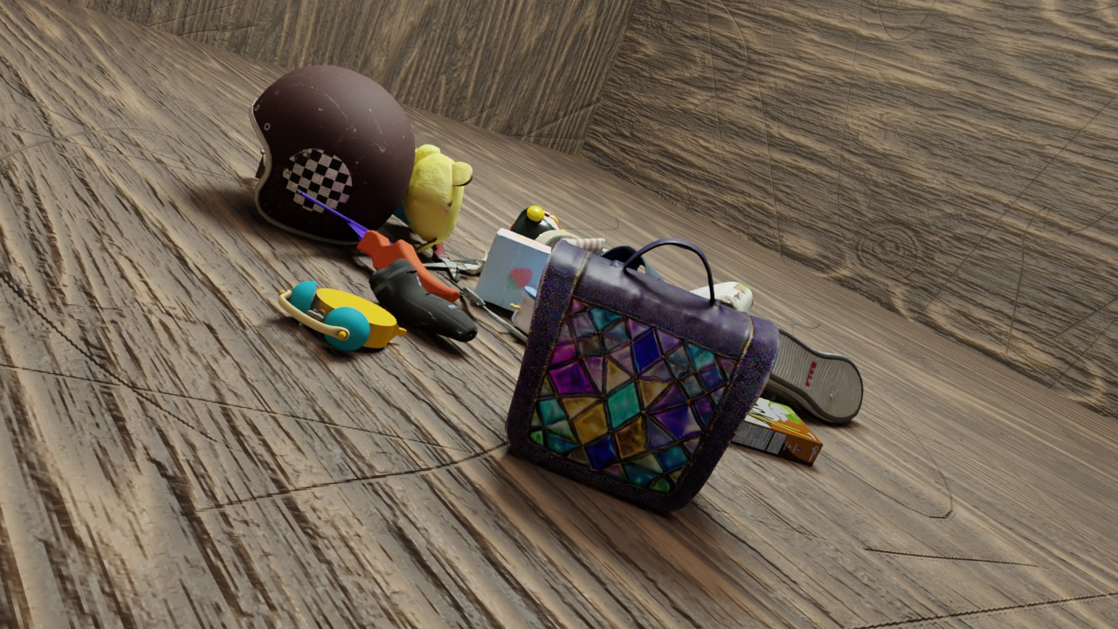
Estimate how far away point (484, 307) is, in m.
1.00
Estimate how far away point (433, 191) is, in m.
1.16
